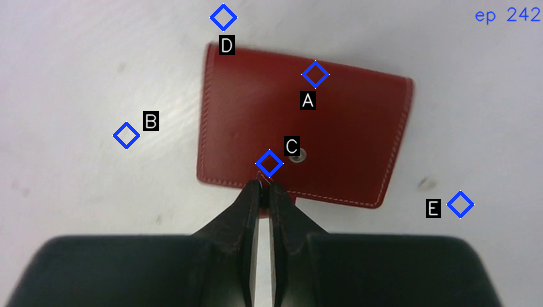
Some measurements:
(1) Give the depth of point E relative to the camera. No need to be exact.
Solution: 7 inches
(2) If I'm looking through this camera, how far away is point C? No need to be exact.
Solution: 6 inches
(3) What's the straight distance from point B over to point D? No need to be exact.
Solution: 3 inches
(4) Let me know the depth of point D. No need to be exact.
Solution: 6 inches
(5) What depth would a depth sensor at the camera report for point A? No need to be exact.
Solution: 5 inches
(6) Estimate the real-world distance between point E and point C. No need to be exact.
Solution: 5 inches
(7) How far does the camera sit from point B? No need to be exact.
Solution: 6 inches
